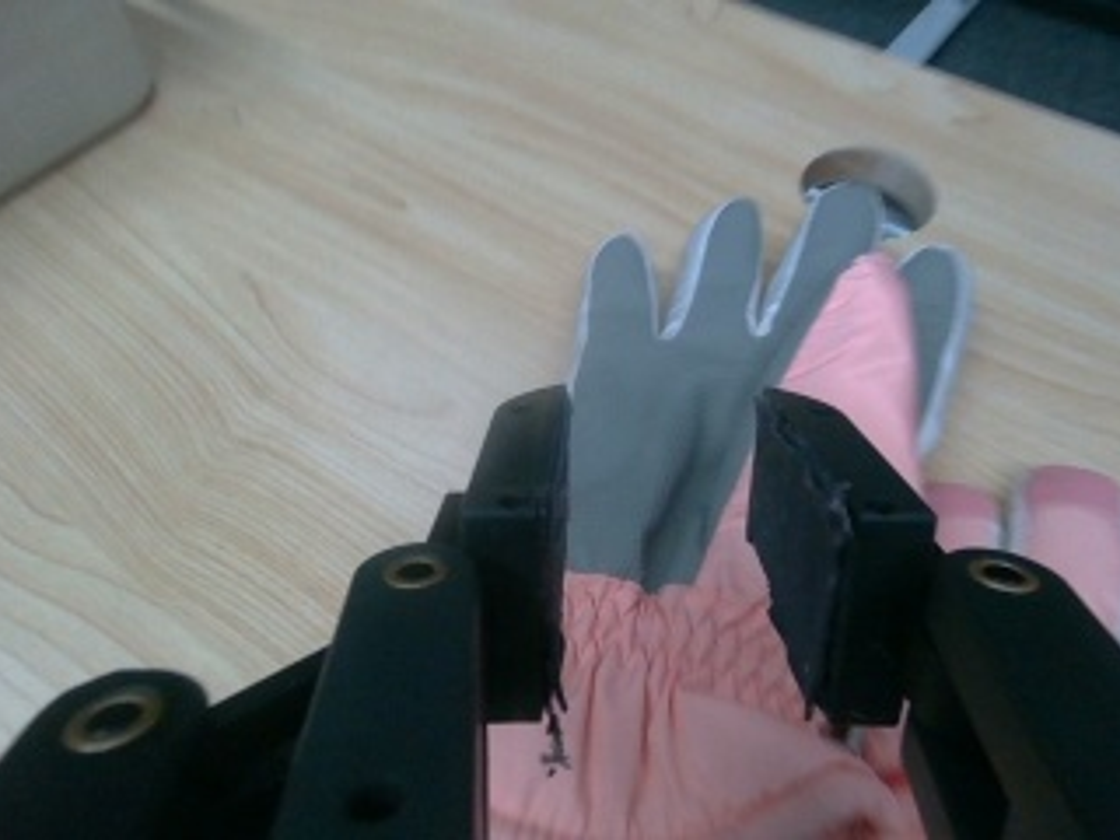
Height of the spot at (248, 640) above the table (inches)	0.0
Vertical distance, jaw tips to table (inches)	4.0
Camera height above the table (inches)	7.9
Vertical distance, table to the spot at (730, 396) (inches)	1.3
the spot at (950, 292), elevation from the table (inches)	1.2
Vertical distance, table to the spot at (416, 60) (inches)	0.0
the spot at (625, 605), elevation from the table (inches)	1.5
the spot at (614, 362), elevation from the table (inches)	1.2
